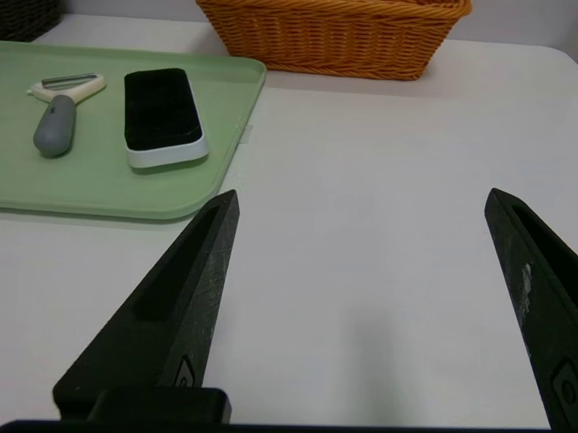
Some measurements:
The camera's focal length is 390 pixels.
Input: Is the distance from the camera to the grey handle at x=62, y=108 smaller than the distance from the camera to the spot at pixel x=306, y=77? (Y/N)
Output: Y
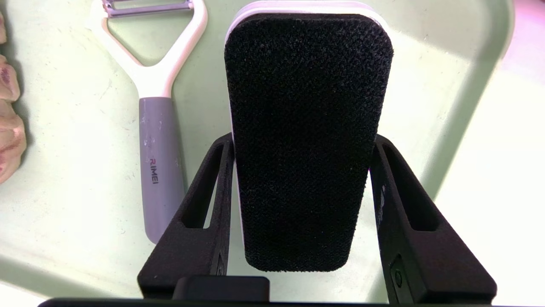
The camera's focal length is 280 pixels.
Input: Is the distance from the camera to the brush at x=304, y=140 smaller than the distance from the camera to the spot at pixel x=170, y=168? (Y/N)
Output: Y
